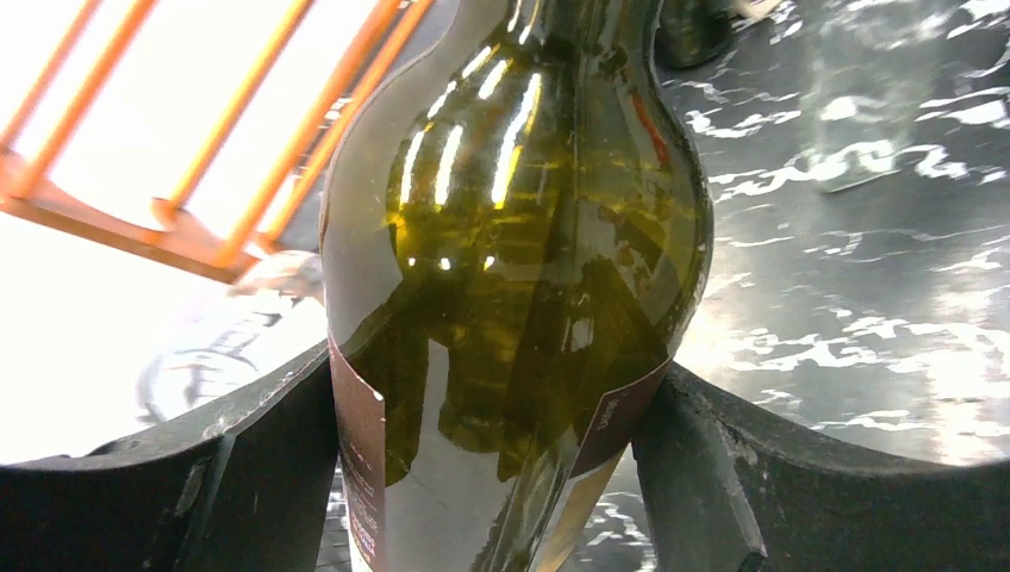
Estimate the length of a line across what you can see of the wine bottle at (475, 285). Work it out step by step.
True size ~ 6.4 cm
Opposite edges: (325, 285), (703, 285)
Size in the image = 703 - 325 = 378 px
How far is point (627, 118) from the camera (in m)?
0.072
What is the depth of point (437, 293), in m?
0.074
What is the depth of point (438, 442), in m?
0.088
